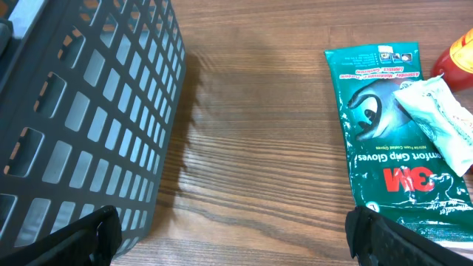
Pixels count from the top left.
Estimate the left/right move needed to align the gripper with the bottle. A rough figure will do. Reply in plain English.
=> Best guess: 29 centimeters right.
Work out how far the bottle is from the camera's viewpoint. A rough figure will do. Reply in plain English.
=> Roughly 31 centimeters.
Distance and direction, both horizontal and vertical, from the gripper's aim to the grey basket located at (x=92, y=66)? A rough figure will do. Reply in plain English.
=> About 11 centimeters left and 4 centimeters up.
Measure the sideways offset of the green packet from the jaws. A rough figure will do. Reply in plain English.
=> Around 21 centimeters right.
